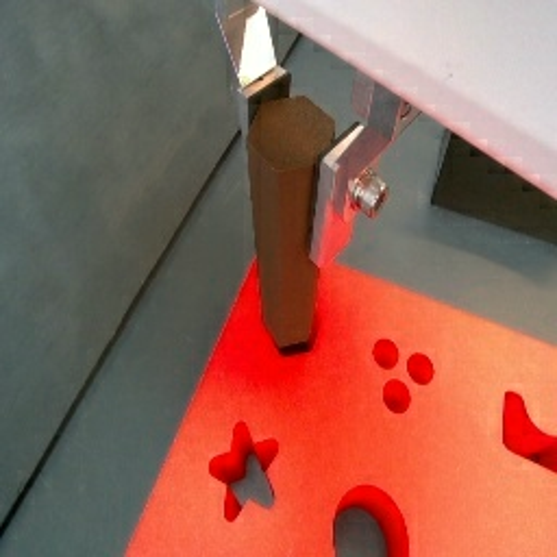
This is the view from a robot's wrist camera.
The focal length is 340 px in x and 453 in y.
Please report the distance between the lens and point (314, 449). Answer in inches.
7.1
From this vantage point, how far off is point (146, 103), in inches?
12.2
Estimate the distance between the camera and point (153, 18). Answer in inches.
12.7
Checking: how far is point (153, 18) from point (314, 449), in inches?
12.7
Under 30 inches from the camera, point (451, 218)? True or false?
True.
